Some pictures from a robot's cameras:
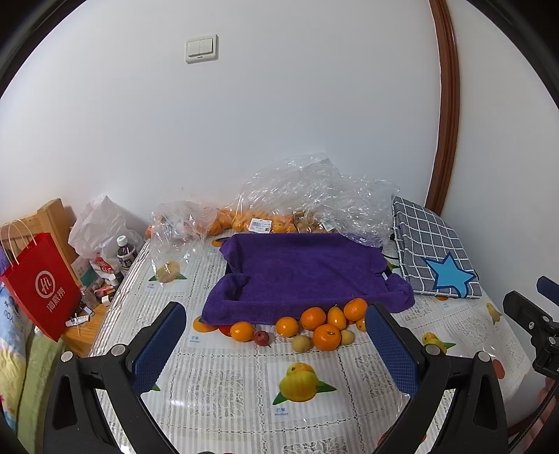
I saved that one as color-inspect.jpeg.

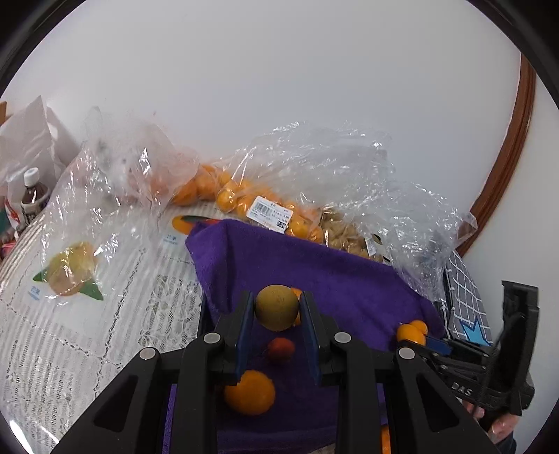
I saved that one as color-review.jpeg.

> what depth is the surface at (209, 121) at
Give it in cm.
31.1
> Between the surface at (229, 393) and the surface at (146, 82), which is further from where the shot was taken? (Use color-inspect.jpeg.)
surface at (146, 82)
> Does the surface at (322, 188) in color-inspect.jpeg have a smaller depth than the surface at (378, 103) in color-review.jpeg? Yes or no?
no
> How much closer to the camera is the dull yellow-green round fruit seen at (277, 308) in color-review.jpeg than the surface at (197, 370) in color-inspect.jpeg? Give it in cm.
14.5
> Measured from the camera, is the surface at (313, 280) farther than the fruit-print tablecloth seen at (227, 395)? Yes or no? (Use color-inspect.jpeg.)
yes
